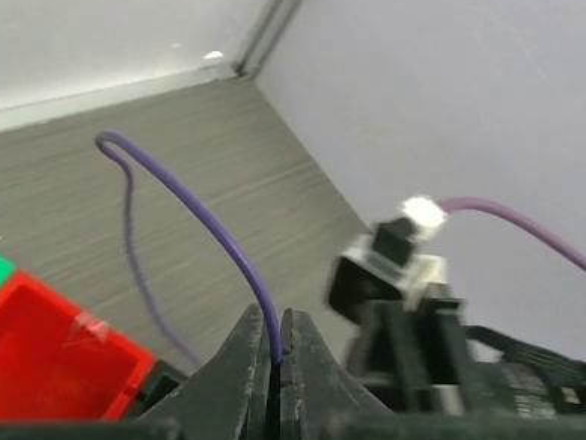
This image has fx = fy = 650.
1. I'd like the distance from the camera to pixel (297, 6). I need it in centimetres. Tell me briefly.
The camera is separated from pixel (297, 6) by 80cm.
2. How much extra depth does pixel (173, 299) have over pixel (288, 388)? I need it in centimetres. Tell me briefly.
Depth-wise, pixel (173, 299) exceeds pixel (288, 388) by 51cm.
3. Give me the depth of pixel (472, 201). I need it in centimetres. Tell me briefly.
The z-distance from the camera to pixel (472, 201) is 70cm.
